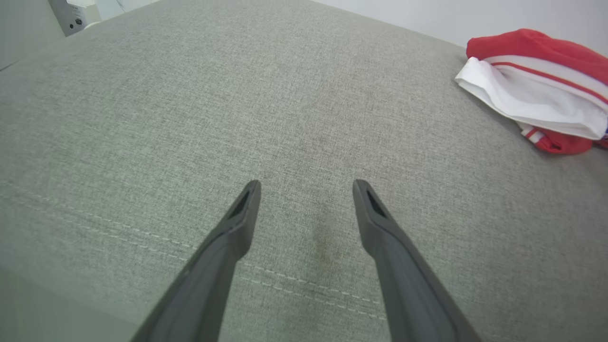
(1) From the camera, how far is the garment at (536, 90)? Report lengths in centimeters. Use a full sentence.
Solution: From where the picture was taken, the garment at (536, 90) is about 20.4 centimeters away.
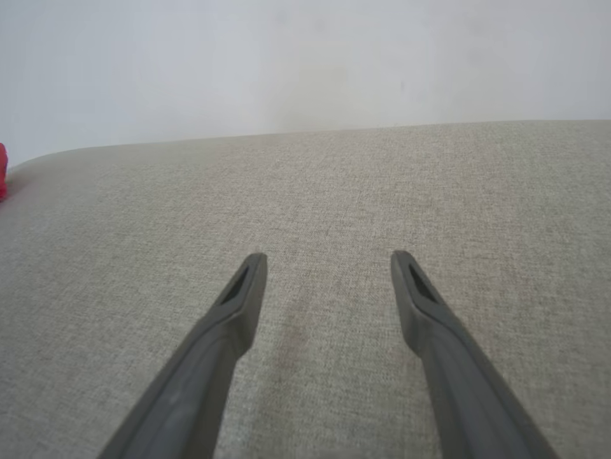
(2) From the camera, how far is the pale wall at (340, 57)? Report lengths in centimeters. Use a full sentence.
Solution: From where the picture was taken, the pale wall at (340, 57) is about 42.8 centimeters away.
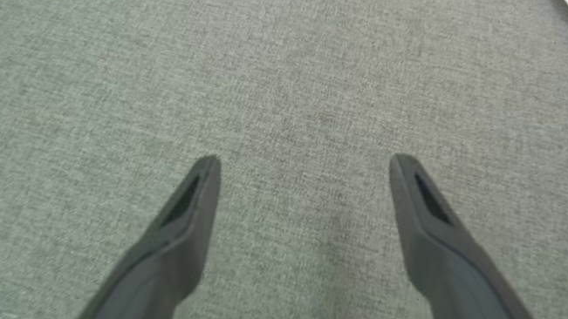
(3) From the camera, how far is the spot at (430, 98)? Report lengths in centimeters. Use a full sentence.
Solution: From where the picture was taken, the spot at (430, 98) is about 16.6 centimeters away.
